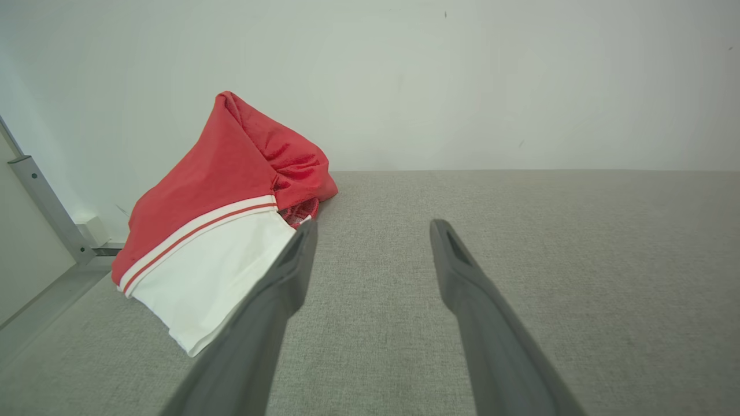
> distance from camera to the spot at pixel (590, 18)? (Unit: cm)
50.2
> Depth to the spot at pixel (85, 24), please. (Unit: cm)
56.8
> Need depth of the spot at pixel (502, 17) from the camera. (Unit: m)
0.516
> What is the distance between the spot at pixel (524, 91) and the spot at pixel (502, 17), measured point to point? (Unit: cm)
14.8
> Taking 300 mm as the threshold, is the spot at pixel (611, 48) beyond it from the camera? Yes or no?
yes
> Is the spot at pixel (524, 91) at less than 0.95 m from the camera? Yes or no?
yes
